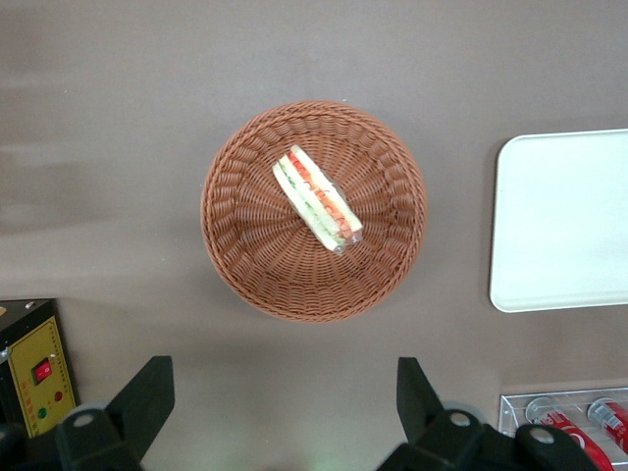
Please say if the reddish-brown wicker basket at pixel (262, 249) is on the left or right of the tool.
Left
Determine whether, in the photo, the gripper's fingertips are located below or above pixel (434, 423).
Above
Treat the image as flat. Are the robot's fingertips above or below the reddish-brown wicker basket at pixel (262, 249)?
Below
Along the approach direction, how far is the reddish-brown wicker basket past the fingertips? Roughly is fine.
About 39 centimeters
